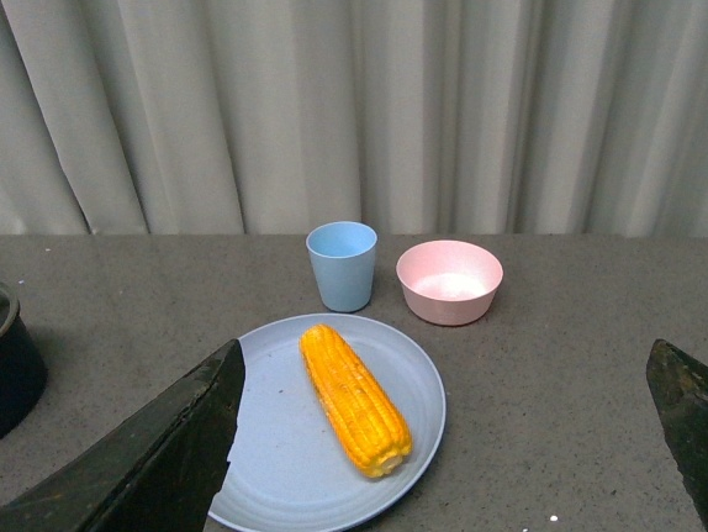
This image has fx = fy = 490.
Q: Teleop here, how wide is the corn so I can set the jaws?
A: 47 millimeters
